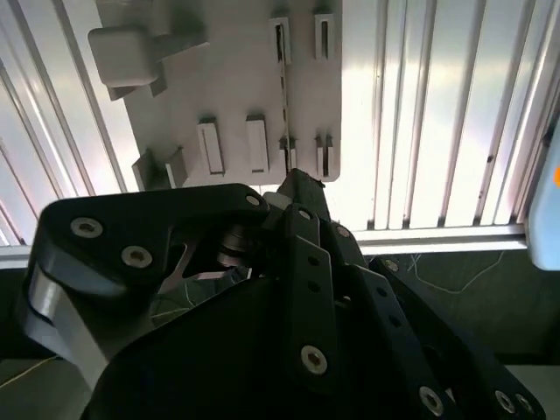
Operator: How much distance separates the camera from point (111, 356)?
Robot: Around 6.6 cm.
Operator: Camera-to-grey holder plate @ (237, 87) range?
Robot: Around 32.0 cm.
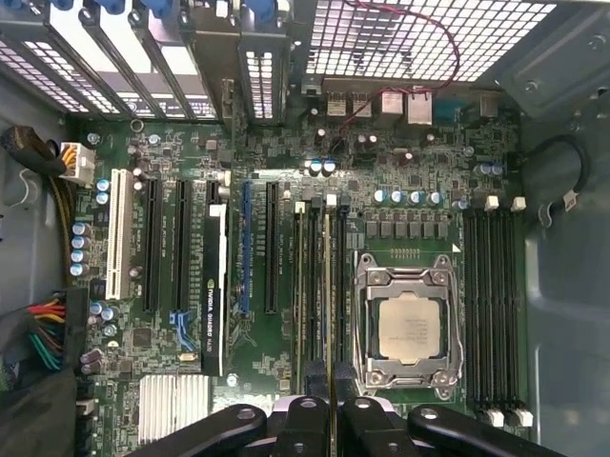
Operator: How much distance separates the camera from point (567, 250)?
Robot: Around 24.4 cm.
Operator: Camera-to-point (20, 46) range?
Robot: Around 17.4 cm.
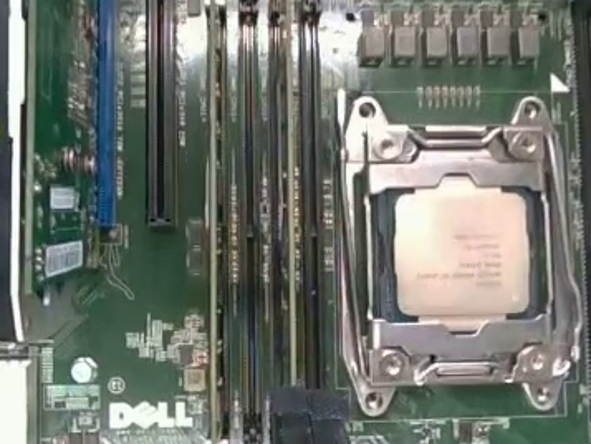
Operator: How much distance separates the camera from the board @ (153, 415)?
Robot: Around 21.3 cm.
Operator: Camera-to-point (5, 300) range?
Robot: Around 14.3 cm.
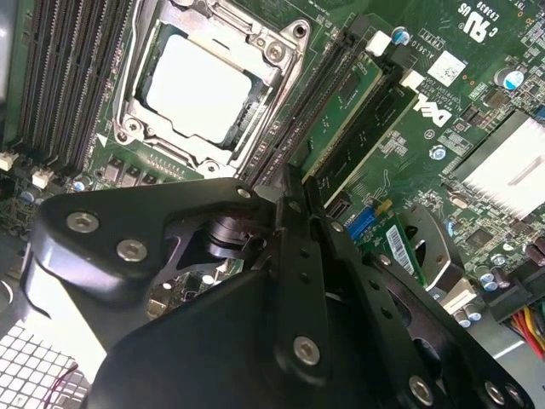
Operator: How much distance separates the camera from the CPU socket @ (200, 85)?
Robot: Around 16.1 cm.
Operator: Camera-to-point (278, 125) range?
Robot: Around 17.4 cm.
